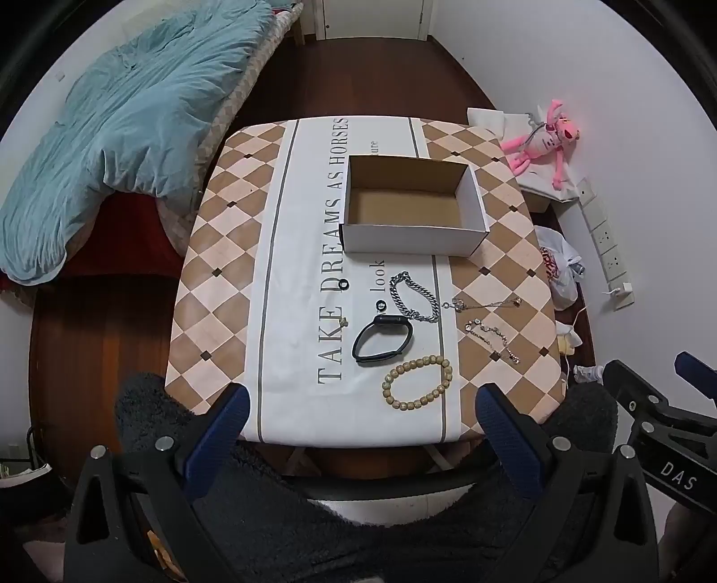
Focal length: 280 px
The real-world distance between the point at (170, 122) and the point at (418, 463) is approximately 99.6 cm.
The real-world distance between the point at (174, 242) and the point at (371, 362) is approximately 49.3 cm.
The real-world distance between the point at (190, 136) and the point at (314, 393) is approximately 50.5 cm.
